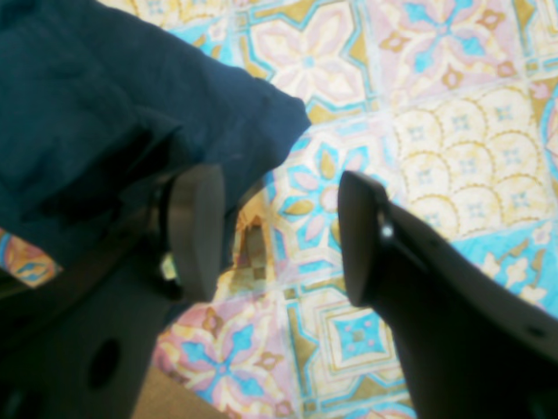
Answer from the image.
Q1. From where this photo was taken, how far away is the surface at 123,87? Roughly is fine.
A1. 0.17 m

Q2. How far away from the viewer does the surface at 350,99 sit? Roughly is fine.
A2. 0.20 m

Q3. Guess how far the surface at 294,251 is from the lens. Roughly is fine.
A3. 0.20 m

Q4. Can you tell how far the surface at 24,76 is from the camera? Roughly is fine.
A4. 0.18 m

Q5. Not the pixel distance, the real one: how far is the surface at 467,161 from the surface at 123,87? Roughly is fine.
A5. 0.21 m

Q6. Report the depth value at the surface at 251,264. Roughly is fine.
A6. 0.20 m

Q7. Need depth of the surface at 38,267 from the camera. Roughly is fine.
A7. 0.20 m

